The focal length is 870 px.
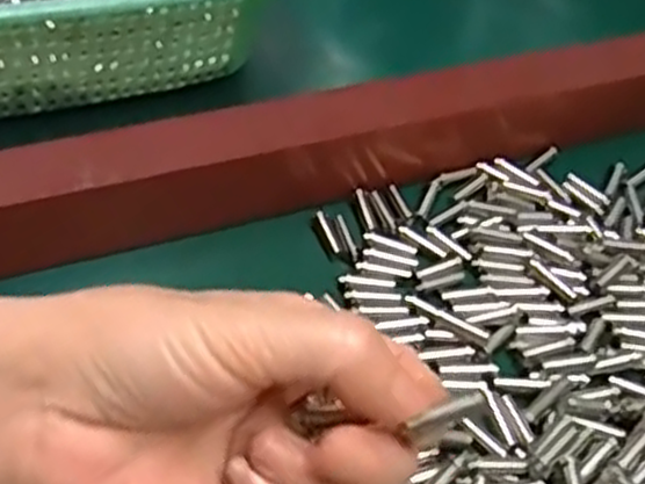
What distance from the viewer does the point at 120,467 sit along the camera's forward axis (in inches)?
8.41

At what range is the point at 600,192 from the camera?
37.6 cm

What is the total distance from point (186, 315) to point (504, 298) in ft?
0.516

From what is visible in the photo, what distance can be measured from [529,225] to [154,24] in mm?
167

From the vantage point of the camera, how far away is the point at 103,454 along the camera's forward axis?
211 millimetres

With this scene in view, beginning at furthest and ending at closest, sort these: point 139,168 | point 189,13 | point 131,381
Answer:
1. point 189,13
2. point 139,168
3. point 131,381

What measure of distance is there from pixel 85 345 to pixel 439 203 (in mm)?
190

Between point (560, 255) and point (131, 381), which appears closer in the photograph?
point (131, 381)

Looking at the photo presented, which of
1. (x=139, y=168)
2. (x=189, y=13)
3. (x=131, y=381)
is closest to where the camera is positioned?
(x=131, y=381)

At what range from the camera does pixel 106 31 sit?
12.79 inches

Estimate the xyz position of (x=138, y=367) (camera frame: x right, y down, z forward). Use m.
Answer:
(-0.043, 0.029, 0.201)

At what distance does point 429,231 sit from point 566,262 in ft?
0.176

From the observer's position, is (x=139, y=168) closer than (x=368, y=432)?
No

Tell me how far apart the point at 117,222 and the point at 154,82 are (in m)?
0.080

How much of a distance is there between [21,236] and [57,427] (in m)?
0.107

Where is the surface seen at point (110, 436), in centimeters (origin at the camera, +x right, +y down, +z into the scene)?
(-5.1, 4.7, 21.2)

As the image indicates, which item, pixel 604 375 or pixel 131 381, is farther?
pixel 604 375

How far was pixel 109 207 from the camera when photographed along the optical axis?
30.3 centimetres

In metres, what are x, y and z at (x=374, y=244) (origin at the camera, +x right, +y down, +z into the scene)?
(0.020, 0.001, 0.337)

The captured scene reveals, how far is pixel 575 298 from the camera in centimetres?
33.3

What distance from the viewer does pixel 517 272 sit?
33.6cm

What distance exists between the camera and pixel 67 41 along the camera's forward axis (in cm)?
32.2

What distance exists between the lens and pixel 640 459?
0.284 metres
